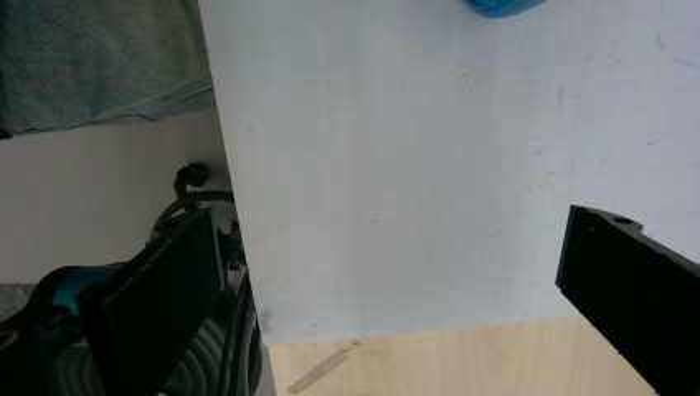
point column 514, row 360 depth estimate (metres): 0.324
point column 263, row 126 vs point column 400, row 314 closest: point column 263, row 126
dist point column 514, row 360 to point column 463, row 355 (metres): 0.048
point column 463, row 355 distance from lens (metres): 0.320
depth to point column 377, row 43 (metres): 0.235
